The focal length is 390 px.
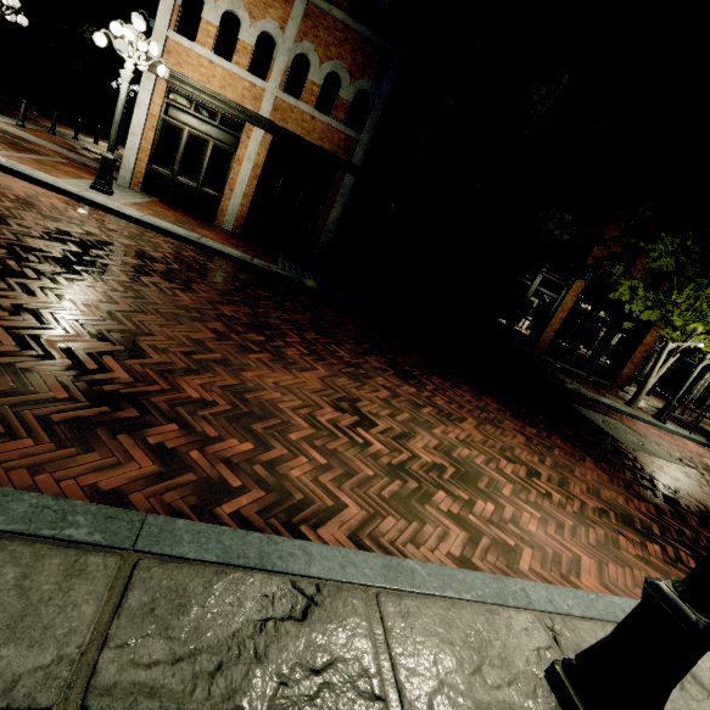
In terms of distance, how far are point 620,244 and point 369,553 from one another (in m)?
18.3

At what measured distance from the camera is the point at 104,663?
4.77 ft

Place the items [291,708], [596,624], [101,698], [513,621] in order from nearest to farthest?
[101,698] < [291,708] < [513,621] < [596,624]

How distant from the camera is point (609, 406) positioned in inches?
499

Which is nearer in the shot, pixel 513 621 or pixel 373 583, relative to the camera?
pixel 373 583

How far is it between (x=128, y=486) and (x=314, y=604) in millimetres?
1298

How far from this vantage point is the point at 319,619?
1951mm

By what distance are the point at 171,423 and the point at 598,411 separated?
12249 millimetres

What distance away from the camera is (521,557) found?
11.1ft

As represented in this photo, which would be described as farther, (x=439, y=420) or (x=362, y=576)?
(x=439, y=420)

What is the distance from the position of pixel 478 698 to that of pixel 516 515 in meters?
2.31

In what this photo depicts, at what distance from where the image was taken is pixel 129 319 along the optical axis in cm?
430

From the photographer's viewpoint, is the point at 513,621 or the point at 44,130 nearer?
the point at 513,621

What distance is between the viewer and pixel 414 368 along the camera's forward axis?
24.1 feet

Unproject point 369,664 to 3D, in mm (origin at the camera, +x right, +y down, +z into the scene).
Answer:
(68, 1456, 1853)

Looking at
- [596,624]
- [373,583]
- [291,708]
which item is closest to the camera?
[291,708]

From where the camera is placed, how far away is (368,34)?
10998 mm

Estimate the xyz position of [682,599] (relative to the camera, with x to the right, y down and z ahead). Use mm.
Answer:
(1522, 1139, 1811)

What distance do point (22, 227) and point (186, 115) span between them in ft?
25.4

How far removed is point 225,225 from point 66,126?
1943 cm

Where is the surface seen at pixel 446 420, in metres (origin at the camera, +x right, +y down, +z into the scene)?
(1.30, 0.94, 5.56)

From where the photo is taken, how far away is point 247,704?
1522 mm

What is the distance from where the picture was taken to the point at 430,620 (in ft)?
7.28
